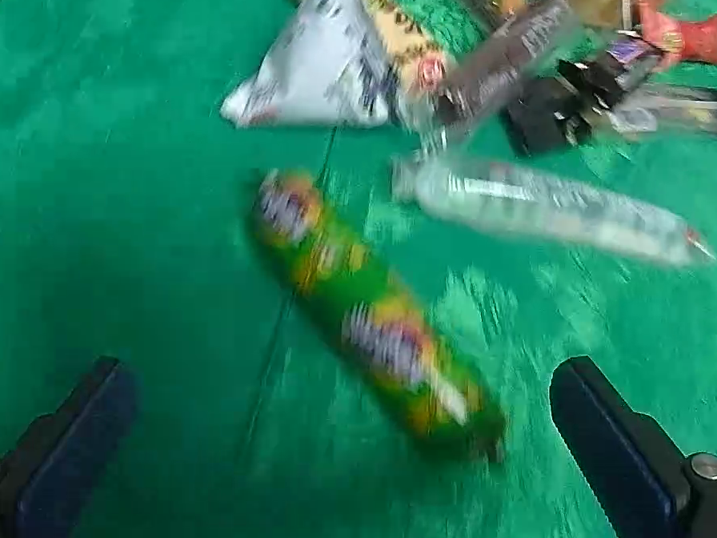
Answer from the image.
Before I do anything, I need to know how wide the green sausage stick @ (x=377, y=318) is. Reply in plain English. About 2.5 centimetres.
Which is the more faraway one, the white triangular pouch @ (x=313, y=62) or the green sausage stick @ (x=377, y=318)? Reply in plain English. That would be the white triangular pouch.
